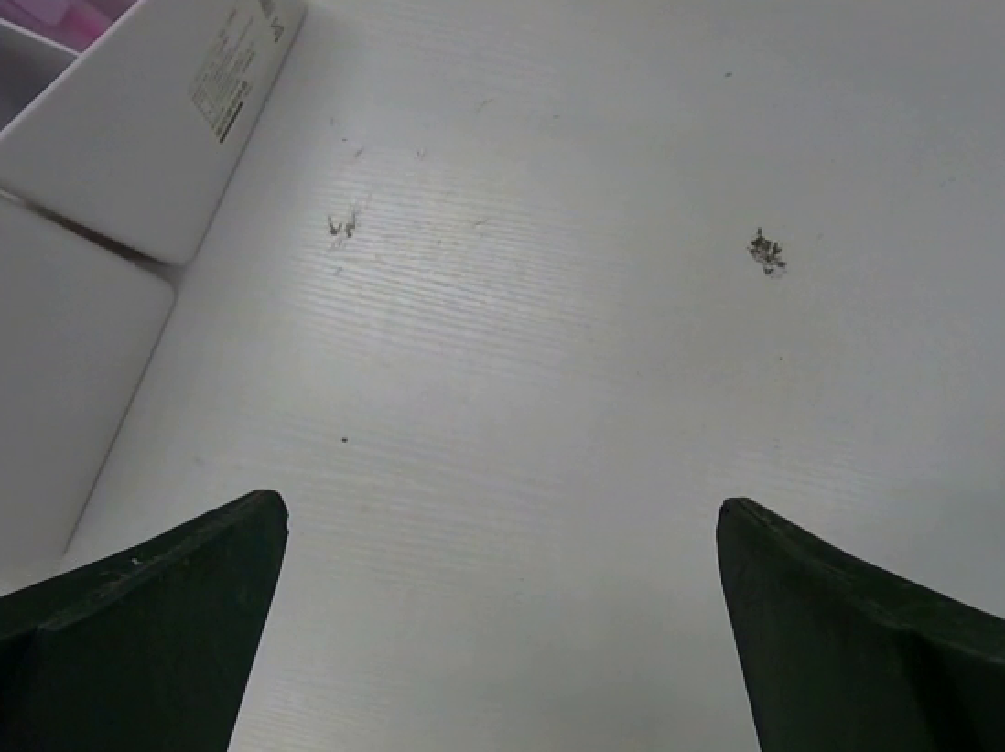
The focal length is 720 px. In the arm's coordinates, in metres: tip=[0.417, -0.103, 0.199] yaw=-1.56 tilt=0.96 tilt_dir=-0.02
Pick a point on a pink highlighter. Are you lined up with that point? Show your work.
Pink highlighter: at (74, 13)
Spot straight below the gripper: (494, 494)
Gap right in the picture: about -0.163 m
Gap up in the picture: about 0.183 m
Picture right, in the arm's axes = (cos(yaw), sin(yaw)) = (cos(-1.56), sin(-1.56)) = (0.011, -1.000)
Picture up, in the arm's axes = (-sin(yaw), cos(yaw)) = (1.000, 0.011)
Move = gap right * picture right + gap up * picture up = -0.163 * (0.011, -1.000) + 0.183 * (1.000, 0.011) = (0.181, 0.165) m
Target = tip + move = (0.417, -0.103) + (0.181, 0.165) = (0.598, 0.062) m
Distance to move = sqrt(0.181^2 + 0.165^2) = 0.245 m
Lined up (within 0.02 m)? 0.245 >= 0.02, so no
